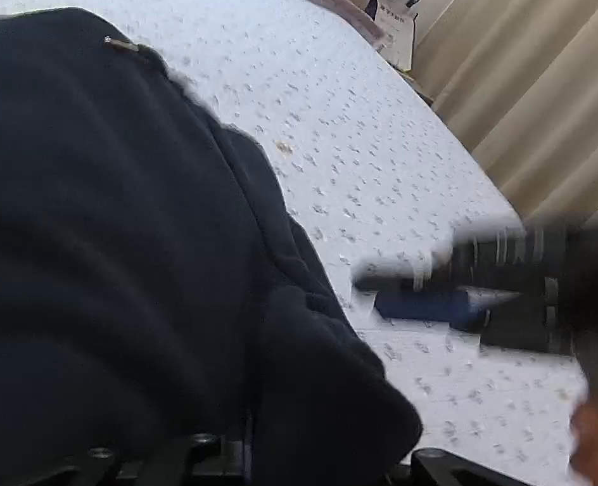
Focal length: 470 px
Operator: From where this photo was taken, how far away is the surface at (x=334, y=249)? In cm, please. A rough figure will do. Digits only.
Robot: 44
Operator: Which of these two is further from the camera: the surface at (x=408, y=251), the surface at (x=323, y=69)?
Robot: surface at (x=323, y=69)
Operator: The surface at (x=298, y=113) and the surface at (x=272, y=7): how much farther off is the second one? In cm, please. A rough figure will do. Digits only.
Robot: 51
Operator: the surface at (x=457, y=147) or the surface at (x=524, y=453) nearer to camera
Robot: surface at (x=524, y=453)
Operator: Determine the distance from the surface at (x=323, y=69) to the surface at (x=334, y=249). In cm, please. A rough figure will do. Digits only.
Robot: 60
